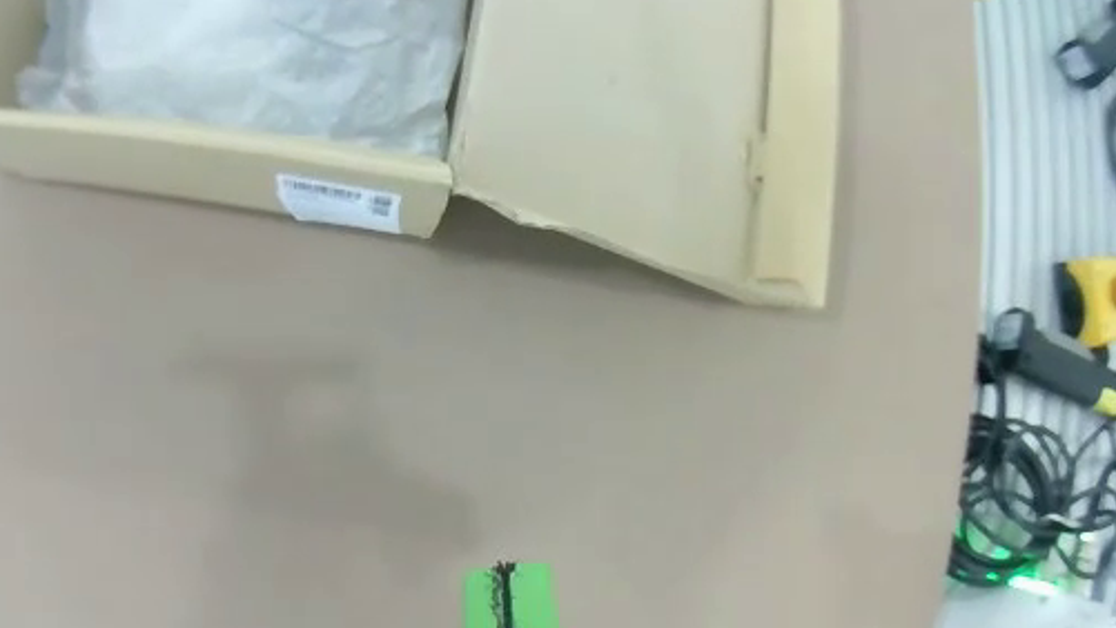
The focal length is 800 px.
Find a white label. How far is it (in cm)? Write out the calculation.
Location: (344, 201)
Opposite edges: (278, 195), (399, 215)
Size in pixels = sqrt((399 - 278)**2 + (215 - 195)**2) = 123 px
Actual size ~ 5.3 cm
Depth = focal length * actual size / size in pixels = 800 * 5.3 / 123 = 34.5 cm
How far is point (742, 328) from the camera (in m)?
0.423
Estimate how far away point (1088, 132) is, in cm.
61.6
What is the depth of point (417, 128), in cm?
34.9
